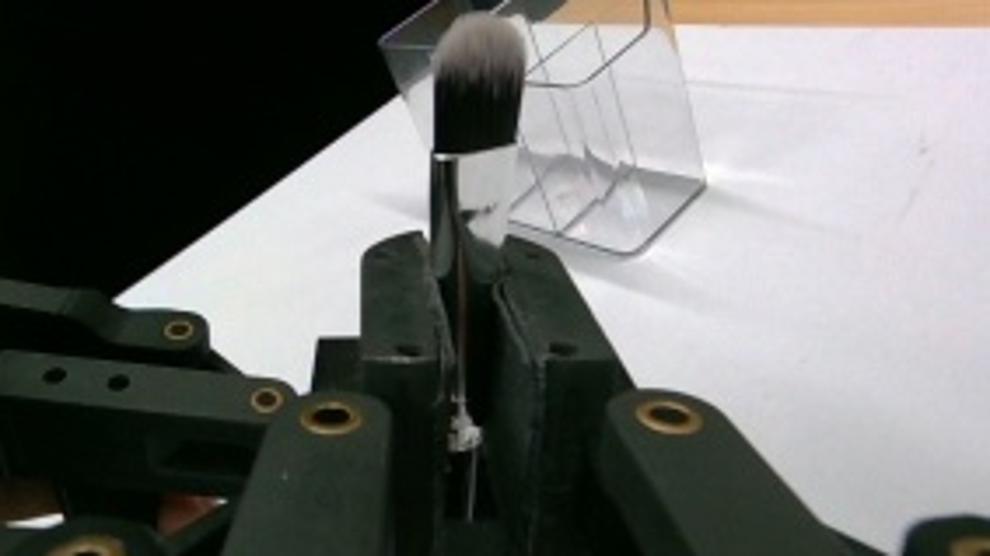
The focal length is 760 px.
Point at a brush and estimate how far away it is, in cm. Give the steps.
Pixel: (477, 64)
Edge pixels: (477, 12), (477, 449)
Size in pixels = 449 - 12 = 437 px
Real size ≈ 5.1 cm
Depth = focal length · real size / size in pixels = 760 · 5.1 / 437 = 8.9 cm
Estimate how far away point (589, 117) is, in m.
0.292
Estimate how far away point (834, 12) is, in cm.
45.4
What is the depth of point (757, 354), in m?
0.260
